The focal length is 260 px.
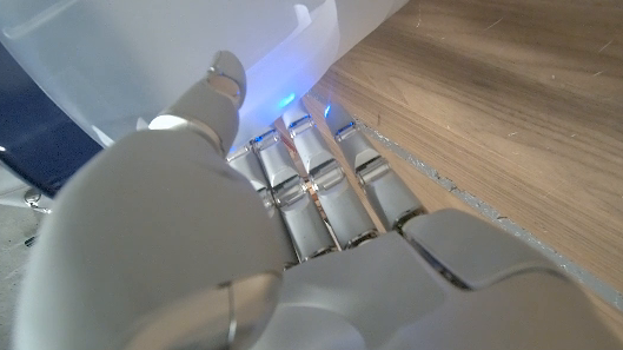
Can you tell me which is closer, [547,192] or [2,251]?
[547,192]

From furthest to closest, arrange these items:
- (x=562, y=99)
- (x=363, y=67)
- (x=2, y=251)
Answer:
(x=2, y=251) → (x=363, y=67) → (x=562, y=99)

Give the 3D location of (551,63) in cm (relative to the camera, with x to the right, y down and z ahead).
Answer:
(17.3, -7.3, 19.1)

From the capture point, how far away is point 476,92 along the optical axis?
0.25m

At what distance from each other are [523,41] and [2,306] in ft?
5.21

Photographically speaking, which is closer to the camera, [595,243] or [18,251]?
[595,243]

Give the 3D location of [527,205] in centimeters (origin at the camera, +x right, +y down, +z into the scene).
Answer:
(21.7, 2.9, 26.1)

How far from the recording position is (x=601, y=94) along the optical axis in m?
0.18

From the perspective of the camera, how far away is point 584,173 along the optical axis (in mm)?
205

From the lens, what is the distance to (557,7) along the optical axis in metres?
0.17

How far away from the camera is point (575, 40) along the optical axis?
175mm

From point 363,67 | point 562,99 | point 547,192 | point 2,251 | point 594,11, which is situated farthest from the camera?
point 2,251

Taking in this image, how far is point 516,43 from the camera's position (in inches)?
8.03

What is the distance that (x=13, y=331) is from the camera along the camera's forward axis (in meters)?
1.02

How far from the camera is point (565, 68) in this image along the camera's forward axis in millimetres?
186

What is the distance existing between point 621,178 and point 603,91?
63mm

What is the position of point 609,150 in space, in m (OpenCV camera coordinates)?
(0.212, -0.016, 0.186)

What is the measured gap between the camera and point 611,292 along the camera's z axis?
231 mm

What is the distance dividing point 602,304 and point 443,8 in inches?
11.73

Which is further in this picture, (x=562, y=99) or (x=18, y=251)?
(x=18, y=251)

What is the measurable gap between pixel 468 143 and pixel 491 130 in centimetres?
3.2

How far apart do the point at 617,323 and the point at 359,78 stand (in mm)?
371

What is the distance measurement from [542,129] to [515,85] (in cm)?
4.0
